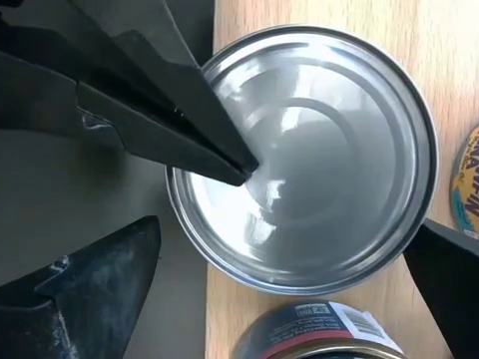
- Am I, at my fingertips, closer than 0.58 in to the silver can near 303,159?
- nope
